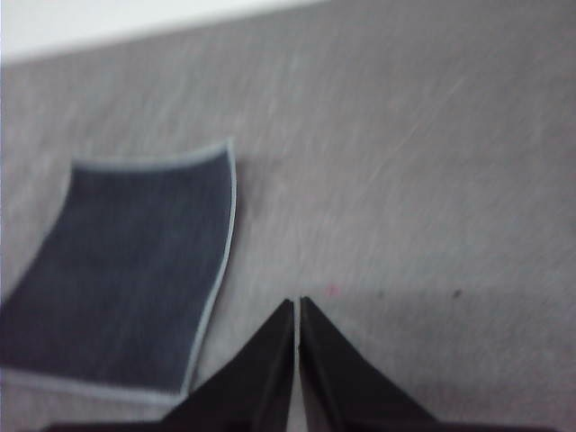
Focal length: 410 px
1. Give a pixel on any cloth, and its distance along the optical axis in cm. Return JSON.
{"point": [134, 279], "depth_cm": 37.4}
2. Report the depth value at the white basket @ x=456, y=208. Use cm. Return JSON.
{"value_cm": null}
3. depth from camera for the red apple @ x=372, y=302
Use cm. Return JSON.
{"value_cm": null}
4. How far from the camera would you say point x=483, y=183 is? Use cm. Return JSON.
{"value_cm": 34.5}
